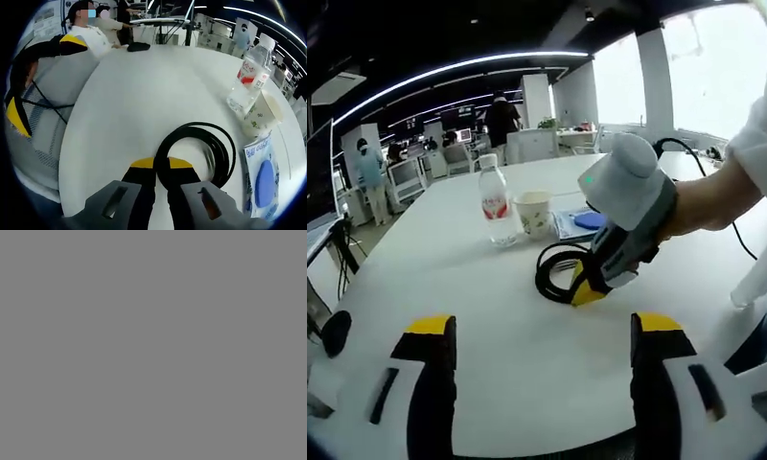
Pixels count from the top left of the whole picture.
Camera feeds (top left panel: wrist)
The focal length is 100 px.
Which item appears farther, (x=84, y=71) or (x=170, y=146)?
(x=84, y=71)

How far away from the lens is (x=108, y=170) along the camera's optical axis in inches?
4.21

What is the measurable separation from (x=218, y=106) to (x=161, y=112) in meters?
0.12

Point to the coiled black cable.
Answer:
(197, 151)

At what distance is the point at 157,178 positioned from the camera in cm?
10.3

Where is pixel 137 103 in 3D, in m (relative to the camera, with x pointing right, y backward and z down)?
(-0.041, -0.183, -0.015)

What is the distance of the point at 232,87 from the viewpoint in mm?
174

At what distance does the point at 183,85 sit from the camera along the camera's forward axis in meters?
0.22

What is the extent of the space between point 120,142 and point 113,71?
217mm

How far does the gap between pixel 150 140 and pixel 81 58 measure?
0.33 m

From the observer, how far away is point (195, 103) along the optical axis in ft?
0.62

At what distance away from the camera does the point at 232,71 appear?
0.31 meters

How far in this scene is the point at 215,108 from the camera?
0.595ft

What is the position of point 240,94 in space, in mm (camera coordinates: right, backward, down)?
(159, -149, -34)

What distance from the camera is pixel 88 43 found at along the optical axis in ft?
1.40

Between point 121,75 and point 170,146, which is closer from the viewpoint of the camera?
point 170,146

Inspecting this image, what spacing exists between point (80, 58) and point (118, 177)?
0.34 metres

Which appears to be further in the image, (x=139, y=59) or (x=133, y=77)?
(x=139, y=59)
